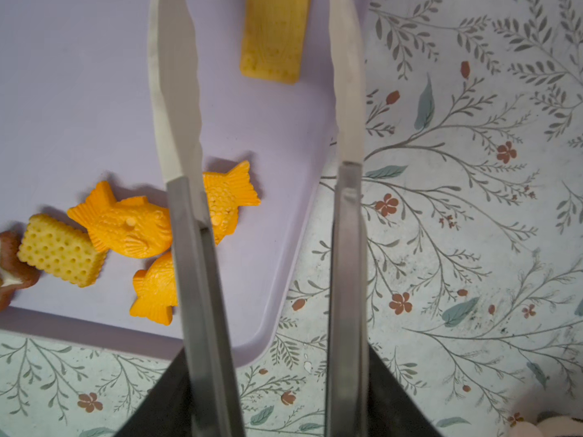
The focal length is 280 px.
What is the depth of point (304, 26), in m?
0.16
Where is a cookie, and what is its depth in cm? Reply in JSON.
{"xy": [276, 21], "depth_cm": 15.9}
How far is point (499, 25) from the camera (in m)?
0.18
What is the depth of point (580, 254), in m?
0.22
